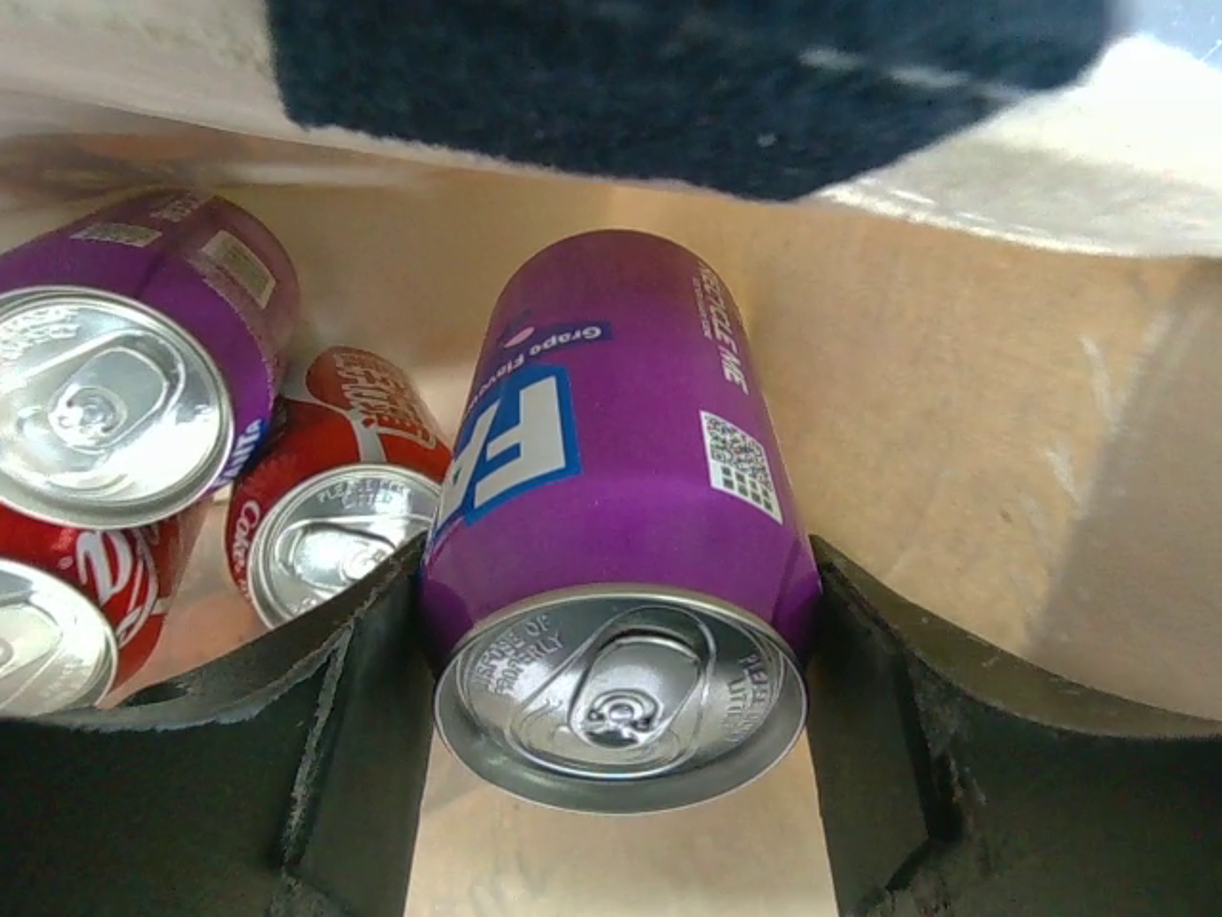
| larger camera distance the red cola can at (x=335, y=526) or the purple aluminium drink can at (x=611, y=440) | red cola can |
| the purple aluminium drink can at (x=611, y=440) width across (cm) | 5.5 |
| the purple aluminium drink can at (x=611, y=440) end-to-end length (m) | 0.115 |
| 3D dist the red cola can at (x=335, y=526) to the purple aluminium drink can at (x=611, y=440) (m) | 0.100 |
